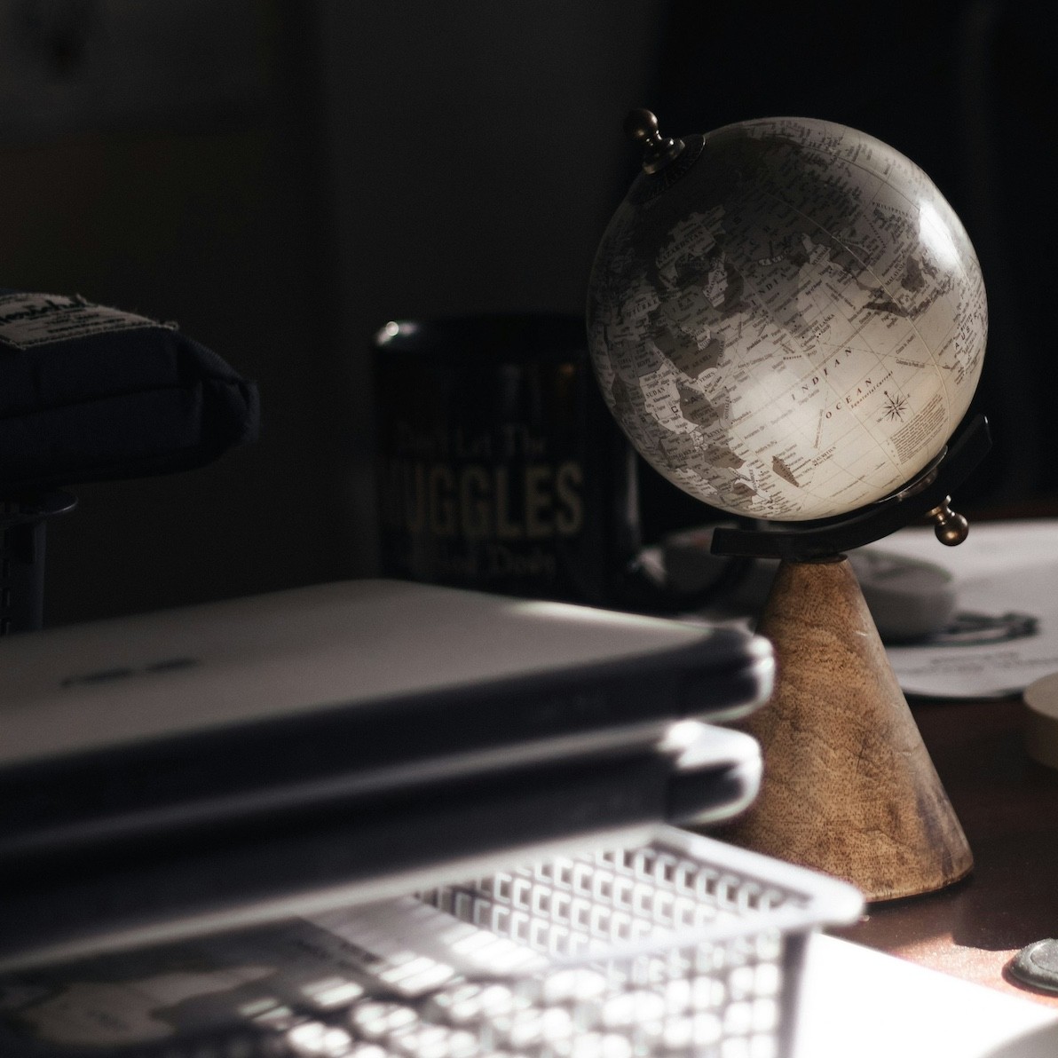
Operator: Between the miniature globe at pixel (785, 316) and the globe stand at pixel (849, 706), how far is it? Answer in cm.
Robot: That's roughly 11.9 cm.
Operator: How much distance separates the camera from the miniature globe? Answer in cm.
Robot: Its depth is about 72.3 cm.
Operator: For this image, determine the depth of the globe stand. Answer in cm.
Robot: I'd estimate 75.9 cm.
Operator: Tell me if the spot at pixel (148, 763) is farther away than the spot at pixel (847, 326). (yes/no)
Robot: No.
